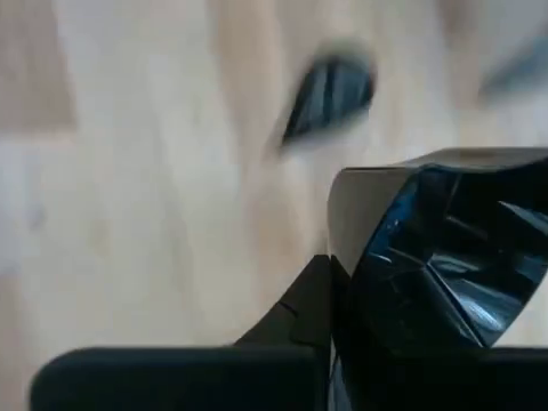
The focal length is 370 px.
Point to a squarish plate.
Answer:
(467,251)

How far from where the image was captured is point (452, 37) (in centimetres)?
28.3

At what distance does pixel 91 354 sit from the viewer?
3.6 centimetres

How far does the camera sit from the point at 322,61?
0.856ft

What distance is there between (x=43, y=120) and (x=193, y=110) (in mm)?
86

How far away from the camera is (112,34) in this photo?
0.761 ft

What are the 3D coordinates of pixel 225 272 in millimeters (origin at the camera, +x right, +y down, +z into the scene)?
(-32, 44, 249)

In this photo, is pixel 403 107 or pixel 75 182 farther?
pixel 403 107

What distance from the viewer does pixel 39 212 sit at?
0.225 meters

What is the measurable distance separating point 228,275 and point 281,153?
0.090m

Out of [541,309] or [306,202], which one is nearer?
[306,202]

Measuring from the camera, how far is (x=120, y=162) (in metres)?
0.234

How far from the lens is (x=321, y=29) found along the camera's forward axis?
0.854 ft

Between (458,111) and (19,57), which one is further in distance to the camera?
(458,111)

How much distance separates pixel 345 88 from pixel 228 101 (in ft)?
0.265

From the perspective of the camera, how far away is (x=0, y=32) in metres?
0.220

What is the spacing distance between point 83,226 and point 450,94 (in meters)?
0.278

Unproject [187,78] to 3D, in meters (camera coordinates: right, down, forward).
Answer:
(-0.055, -0.082, 0.242)
